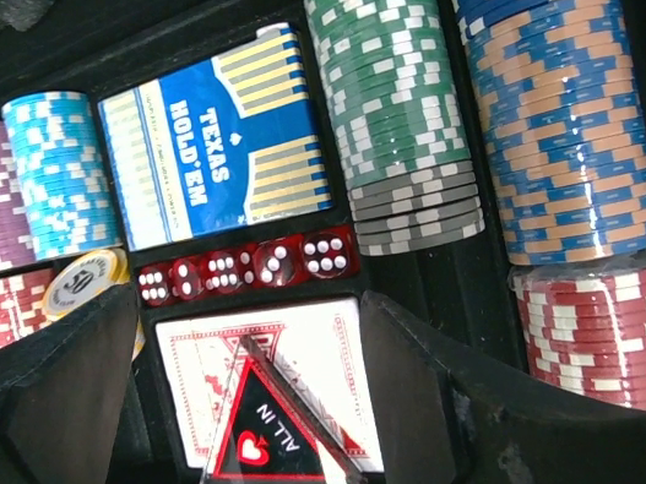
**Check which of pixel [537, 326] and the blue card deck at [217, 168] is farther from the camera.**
The more distant is the blue card deck at [217, 168].

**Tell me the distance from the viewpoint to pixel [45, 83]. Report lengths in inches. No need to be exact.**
About 8 inches from the camera.

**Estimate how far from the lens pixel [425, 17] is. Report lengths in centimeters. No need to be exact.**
Estimated at 16 centimeters.

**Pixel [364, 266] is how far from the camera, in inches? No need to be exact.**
Roughly 7 inches.

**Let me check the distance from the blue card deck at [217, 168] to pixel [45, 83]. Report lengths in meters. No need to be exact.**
I'd say 0.08 meters.

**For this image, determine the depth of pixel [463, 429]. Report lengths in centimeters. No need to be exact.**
It's 8 centimeters away.

